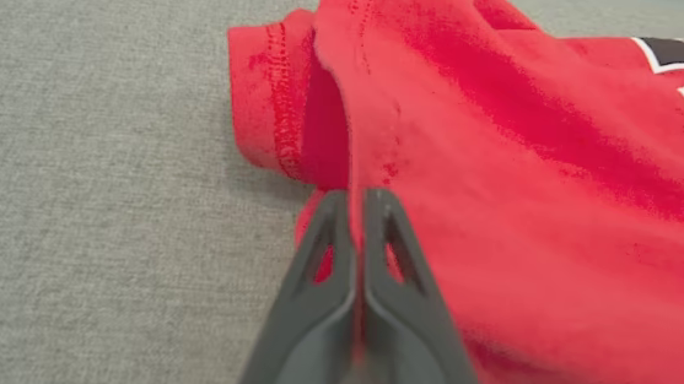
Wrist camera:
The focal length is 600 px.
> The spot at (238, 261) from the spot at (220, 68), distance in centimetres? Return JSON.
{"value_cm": 9.0}
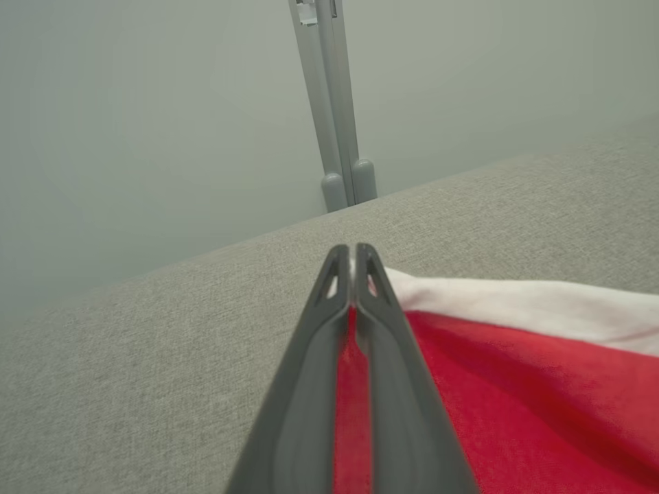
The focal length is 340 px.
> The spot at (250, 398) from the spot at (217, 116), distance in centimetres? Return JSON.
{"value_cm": 41.9}
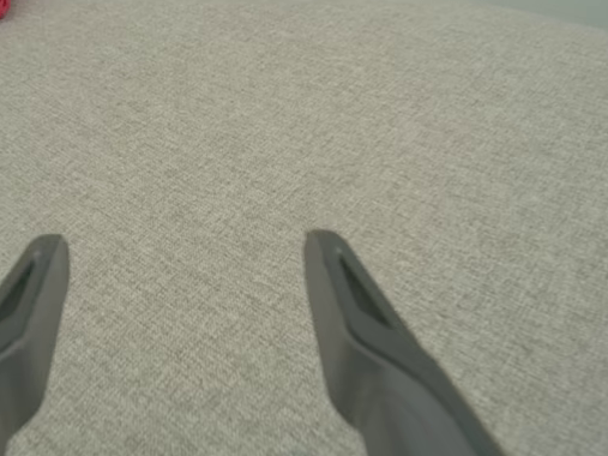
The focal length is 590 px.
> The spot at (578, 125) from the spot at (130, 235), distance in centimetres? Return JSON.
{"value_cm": 17.9}
